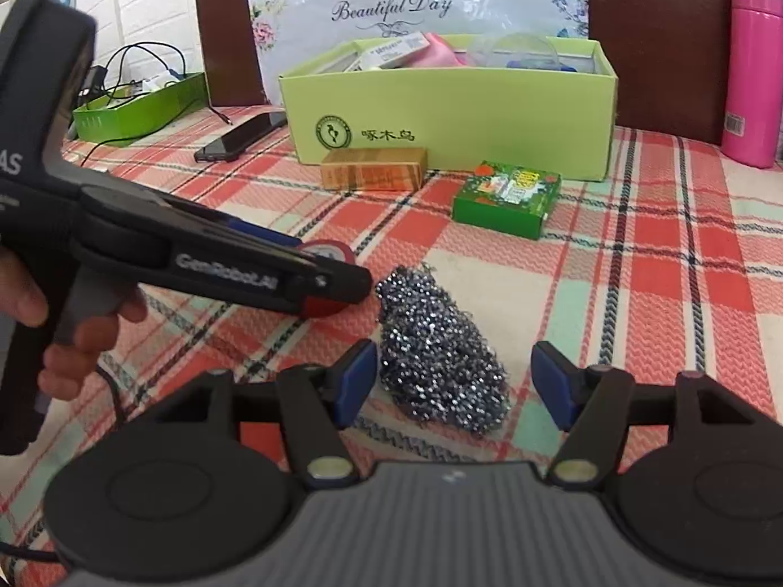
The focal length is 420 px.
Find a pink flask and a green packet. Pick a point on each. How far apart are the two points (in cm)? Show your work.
Pink flask: pixel (760, 16), depth ≈ 26.6 cm
Green packet: pixel (512, 199), depth ≈ 27.0 cm
Difference across the image ≈ 30.6 cm
Depth difference = 27.0 - 26.6 = 0.4 cm
Total distance = √(difference across the image² + depth difference²) = √(30.6² + 0.4²) = 30.6 cm
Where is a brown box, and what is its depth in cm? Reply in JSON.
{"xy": [346, 169], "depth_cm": 31.7}
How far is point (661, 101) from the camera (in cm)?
40.1
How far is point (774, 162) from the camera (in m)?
0.348
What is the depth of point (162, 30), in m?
0.632
